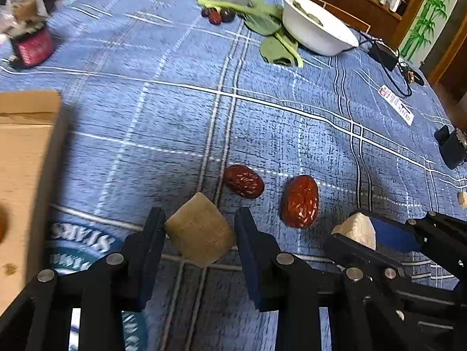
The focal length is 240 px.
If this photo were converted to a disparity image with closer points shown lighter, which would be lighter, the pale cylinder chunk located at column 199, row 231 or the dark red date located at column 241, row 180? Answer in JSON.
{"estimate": "the pale cylinder chunk"}

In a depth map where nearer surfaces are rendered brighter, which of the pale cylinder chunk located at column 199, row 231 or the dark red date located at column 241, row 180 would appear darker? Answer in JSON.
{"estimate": "the dark red date"}

